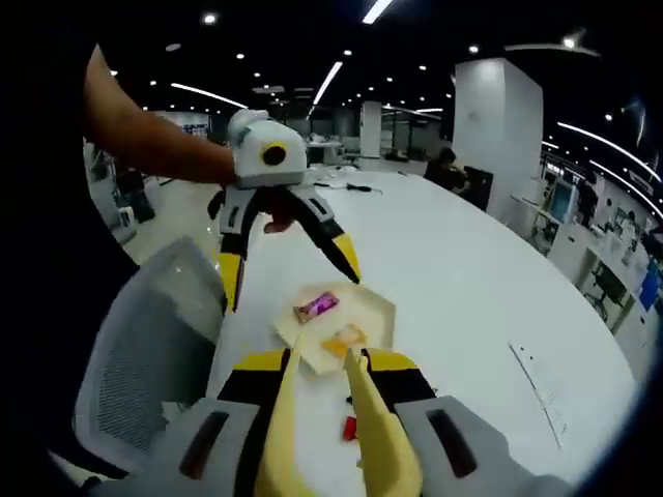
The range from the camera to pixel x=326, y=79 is 389.0 centimetres.
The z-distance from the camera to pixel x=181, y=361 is 27.4 centimetres.
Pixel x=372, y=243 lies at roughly 65.7 centimetres from the camera.
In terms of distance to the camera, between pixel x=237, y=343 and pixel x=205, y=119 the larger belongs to pixel x=205, y=119.
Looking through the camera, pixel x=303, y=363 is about 32.1 centimetres away.
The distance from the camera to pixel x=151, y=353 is 22.8 centimetres.
